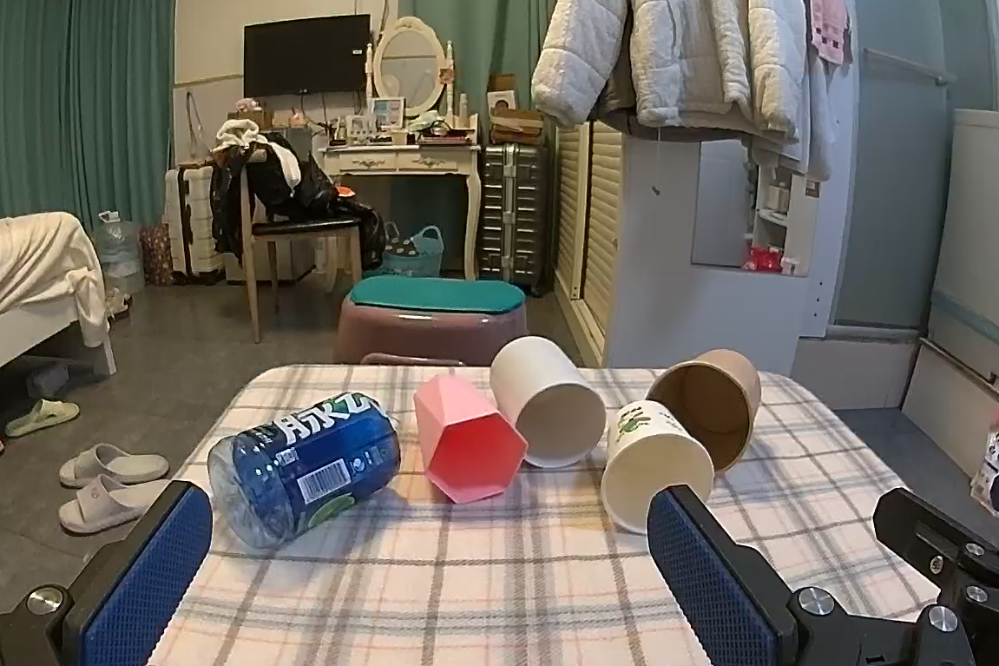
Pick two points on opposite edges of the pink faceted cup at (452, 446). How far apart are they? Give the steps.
Real size ~ 6.1 cm
Opposite edges: (424, 470), (496, 409)
Size in pixels = sqrt((496 - 424)**2 + (470 - 409)**2) = 94 px
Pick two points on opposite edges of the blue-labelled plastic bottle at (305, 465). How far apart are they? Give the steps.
Real size ~ 6.9 cm
Opposite edges: (279, 419), (334, 516)
Size in pixels = sqrt((334 - 279)**2 + (516 - 419)**2) = 112 px
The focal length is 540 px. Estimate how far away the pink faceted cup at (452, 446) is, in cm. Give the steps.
Depth = focal length * real size / size in pixels = 540 * 6.1 / 94 = 35.0 cm
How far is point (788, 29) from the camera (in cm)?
85.2
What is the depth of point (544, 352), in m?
0.418
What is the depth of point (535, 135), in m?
2.324
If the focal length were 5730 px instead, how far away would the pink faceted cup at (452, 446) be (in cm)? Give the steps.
Depth = focal length * real size / size in pixels = 5730 * 6.1 / 94 = 371.8 cm
